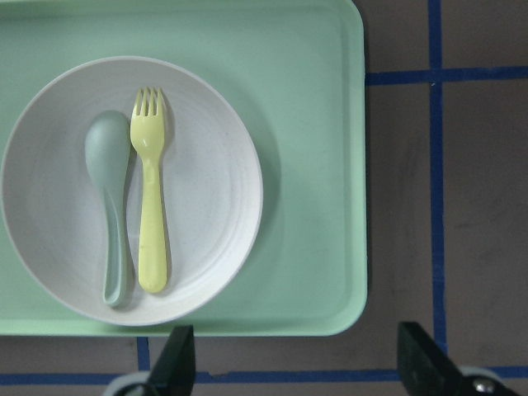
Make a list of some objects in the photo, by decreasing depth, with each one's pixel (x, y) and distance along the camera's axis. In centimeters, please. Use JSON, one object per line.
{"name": "white plate", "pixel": [54, 217], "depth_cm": 30.6}
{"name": "light green tray", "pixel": [293, 71], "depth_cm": 30.0}
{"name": "yellow fork", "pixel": [148, 122], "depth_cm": 29.3}
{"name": "light green spoon", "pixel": [107, 143], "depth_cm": 29.2}

